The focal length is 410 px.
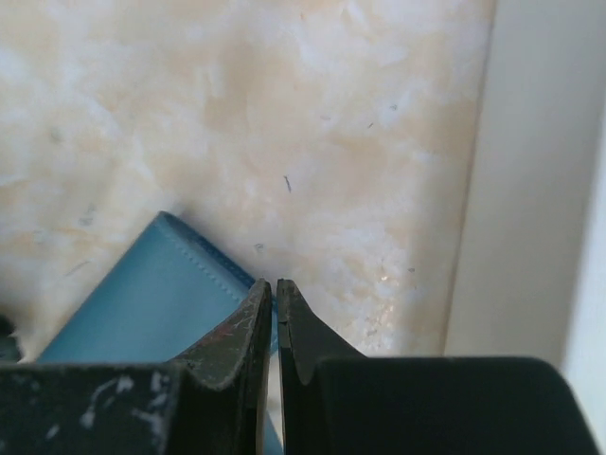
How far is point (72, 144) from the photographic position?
17.7cm

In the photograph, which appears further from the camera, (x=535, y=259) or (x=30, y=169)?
(x=30, y=169)

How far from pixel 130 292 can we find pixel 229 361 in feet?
0.353

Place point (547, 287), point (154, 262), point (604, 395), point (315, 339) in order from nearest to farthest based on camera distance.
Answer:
point (315, 339)
point (547, 287)
point (154, 262)
point (604, 395)

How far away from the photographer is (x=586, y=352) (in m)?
0.186

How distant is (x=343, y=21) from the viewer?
17.6 cm

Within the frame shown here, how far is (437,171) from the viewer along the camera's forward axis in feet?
0.596

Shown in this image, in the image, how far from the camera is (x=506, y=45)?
0.162m

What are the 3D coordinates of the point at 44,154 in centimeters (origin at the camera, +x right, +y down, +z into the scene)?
(-11.6, -3.3, 17.8)

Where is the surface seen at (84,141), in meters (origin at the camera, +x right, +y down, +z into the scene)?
(-0.097, -0.038, 0.177)

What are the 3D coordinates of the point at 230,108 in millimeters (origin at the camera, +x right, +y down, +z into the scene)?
(-32, -52, 178)

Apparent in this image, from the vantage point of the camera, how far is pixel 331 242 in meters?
0.184

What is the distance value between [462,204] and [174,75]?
13.8 centimetres

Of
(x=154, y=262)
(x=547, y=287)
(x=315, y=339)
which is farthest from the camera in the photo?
(x=154, y=262)

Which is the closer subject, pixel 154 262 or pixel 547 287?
pixel 547 287

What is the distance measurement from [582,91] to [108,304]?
0.588 feet

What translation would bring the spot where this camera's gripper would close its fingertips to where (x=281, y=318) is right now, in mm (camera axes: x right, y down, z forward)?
(5, 2, -44)

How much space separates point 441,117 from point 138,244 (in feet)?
0.461

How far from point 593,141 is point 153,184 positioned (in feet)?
0.518

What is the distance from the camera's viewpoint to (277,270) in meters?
0.184

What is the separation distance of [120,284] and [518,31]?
0.184 m

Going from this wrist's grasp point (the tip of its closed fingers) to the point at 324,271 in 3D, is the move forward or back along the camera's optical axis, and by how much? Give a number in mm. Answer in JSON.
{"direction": "forward", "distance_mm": 36}

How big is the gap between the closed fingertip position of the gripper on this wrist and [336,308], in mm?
48

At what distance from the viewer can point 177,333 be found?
16.4 cm

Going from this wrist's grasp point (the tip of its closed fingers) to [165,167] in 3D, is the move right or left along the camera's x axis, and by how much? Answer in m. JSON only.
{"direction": "left", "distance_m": 0.051}

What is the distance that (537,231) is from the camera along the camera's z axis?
12.5 cm

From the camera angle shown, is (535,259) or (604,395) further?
(604,395)
